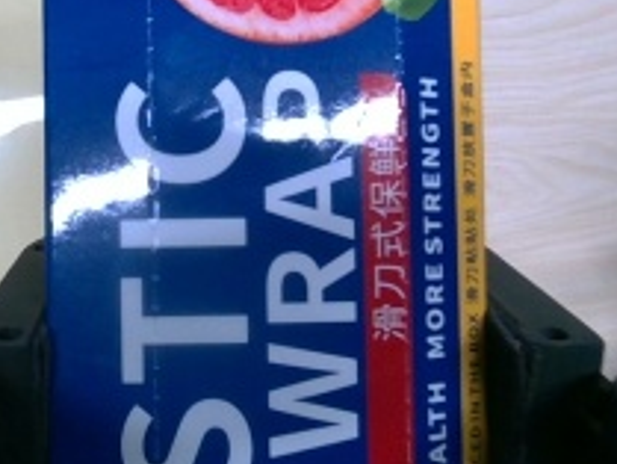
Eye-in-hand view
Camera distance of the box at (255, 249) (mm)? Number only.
78
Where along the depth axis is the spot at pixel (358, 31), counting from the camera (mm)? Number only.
82
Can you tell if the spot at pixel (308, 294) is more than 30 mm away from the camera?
yes
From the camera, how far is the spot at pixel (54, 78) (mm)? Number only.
73
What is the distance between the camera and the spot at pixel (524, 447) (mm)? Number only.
81
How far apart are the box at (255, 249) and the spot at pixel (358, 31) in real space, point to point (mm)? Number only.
30
